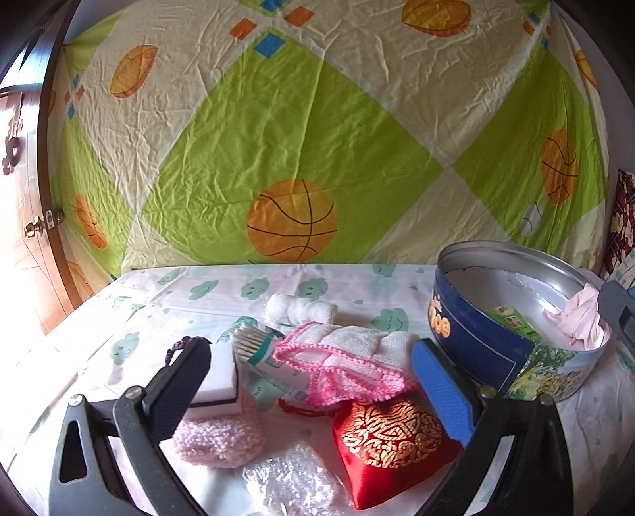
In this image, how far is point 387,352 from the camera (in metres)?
0.171

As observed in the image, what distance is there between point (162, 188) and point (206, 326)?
27.1 centimetres

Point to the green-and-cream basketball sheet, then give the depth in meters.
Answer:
(302, 139), 0.308 meters

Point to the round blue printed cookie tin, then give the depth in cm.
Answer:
[476,337], 16.7 cm

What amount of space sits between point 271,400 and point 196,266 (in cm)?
36.6

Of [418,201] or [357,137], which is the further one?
[418,201]

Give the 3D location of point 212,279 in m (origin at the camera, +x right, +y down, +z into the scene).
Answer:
(-0.182, 0.015, 0.423)

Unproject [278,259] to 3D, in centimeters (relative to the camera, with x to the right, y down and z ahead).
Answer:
(-5.7, -2.1, 43.8)

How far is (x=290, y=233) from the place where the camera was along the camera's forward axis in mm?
394

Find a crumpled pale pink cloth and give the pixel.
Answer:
(582,322)

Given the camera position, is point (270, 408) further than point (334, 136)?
No

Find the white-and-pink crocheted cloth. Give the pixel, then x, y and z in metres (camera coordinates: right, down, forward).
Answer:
(349, 357), at (0.027, 0.059, 0.156)

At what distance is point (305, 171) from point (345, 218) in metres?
0.097

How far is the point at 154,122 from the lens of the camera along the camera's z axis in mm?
307

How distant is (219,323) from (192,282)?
163 mm

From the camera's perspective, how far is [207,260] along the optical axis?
0.451m

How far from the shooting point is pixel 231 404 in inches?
5.35

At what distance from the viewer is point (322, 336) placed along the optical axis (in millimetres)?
198

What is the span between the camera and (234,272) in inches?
17.06

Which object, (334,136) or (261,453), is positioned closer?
(261,453)

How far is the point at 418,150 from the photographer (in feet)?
0.988
